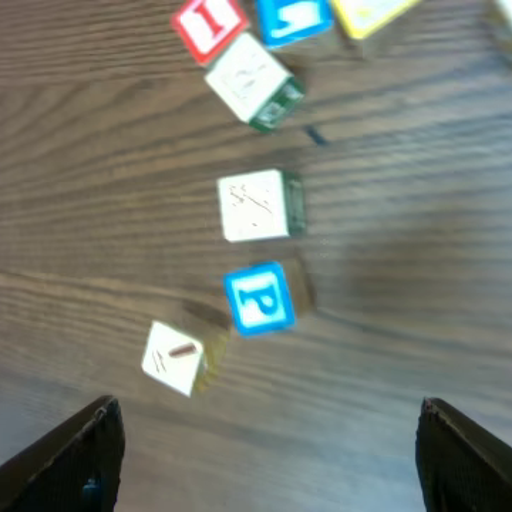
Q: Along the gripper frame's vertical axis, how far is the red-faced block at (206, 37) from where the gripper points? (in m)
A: Move the gripper 0.074 metres up.
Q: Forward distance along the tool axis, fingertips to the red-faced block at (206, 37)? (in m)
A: The red-faced block at (206, 37): 0.165 metres.
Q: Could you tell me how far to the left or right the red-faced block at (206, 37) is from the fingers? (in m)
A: I'd say 0.029 metres left.
